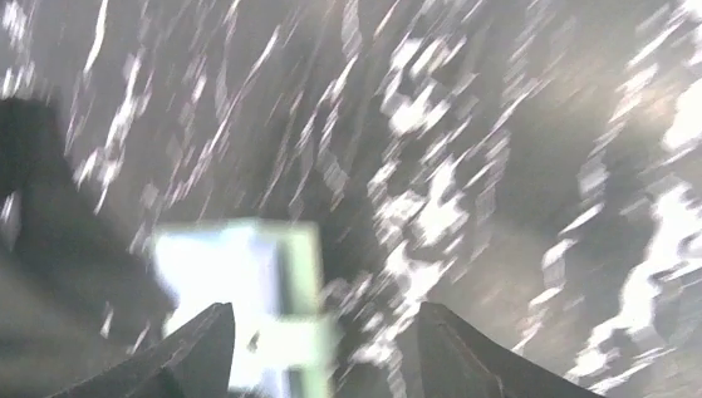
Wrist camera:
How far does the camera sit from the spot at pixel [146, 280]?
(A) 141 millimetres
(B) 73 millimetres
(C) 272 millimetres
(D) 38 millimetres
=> C
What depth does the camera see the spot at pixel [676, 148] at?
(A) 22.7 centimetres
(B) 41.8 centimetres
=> A
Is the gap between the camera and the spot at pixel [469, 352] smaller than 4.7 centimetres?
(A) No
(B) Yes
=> A
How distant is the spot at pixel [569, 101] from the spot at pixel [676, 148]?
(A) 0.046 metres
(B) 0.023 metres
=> A
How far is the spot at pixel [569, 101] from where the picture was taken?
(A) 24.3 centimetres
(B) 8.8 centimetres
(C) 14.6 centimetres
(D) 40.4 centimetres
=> A
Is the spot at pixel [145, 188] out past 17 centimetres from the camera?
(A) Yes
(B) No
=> A
